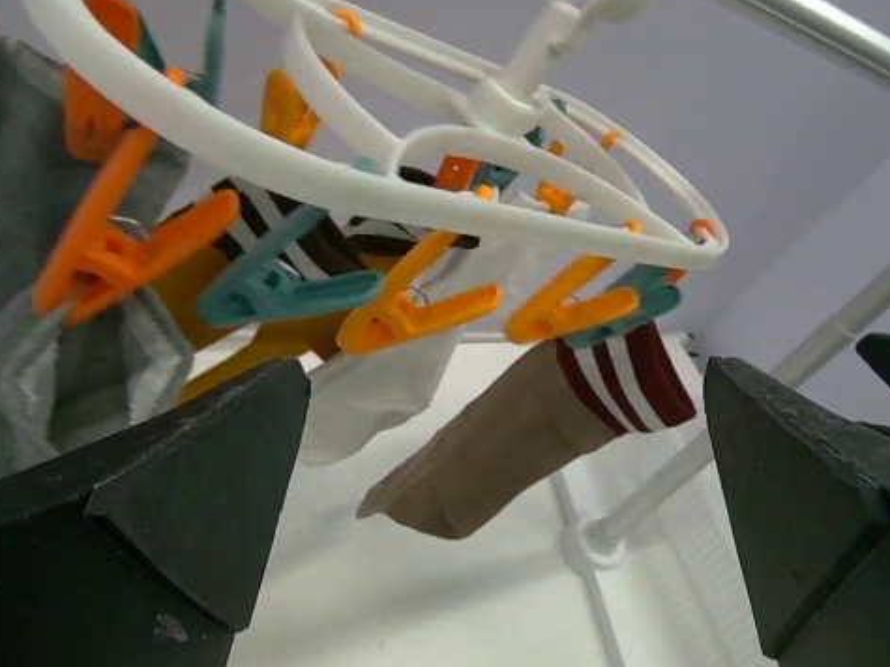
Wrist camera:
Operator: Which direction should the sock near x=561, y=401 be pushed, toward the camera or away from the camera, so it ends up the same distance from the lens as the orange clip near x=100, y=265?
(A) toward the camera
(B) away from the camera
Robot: (A)
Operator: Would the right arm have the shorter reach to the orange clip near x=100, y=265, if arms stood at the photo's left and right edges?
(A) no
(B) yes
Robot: (A)
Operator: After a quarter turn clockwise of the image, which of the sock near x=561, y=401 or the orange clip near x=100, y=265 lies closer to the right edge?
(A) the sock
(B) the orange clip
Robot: (B)
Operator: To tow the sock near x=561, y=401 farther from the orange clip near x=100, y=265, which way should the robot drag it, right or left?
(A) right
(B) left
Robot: (A)
